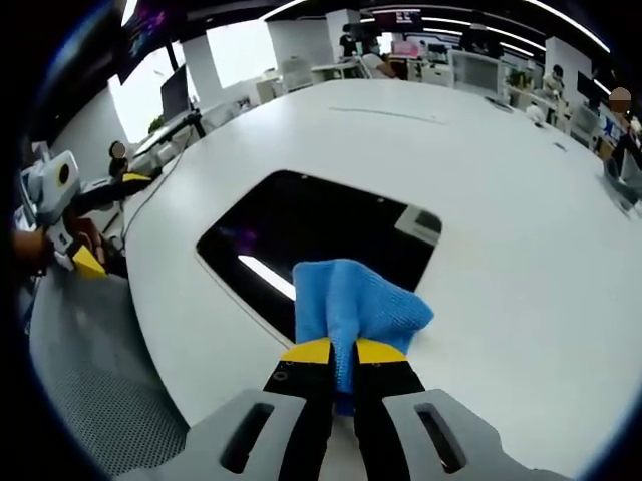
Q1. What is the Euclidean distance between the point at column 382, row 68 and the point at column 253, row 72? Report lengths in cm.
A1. I'd say 402.9cm.

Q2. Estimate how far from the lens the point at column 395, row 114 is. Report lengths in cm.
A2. Its depth is about 39.1cm.

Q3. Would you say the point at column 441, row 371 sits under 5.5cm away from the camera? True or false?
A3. False

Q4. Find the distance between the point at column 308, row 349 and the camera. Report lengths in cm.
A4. Maybe 9.3cm.

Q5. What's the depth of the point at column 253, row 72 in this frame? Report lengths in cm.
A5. I'd say 351.1cm.

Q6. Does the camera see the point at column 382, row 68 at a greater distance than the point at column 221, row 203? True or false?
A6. True

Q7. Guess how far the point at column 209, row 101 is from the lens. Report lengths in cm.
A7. About 323.3cm from the camera.

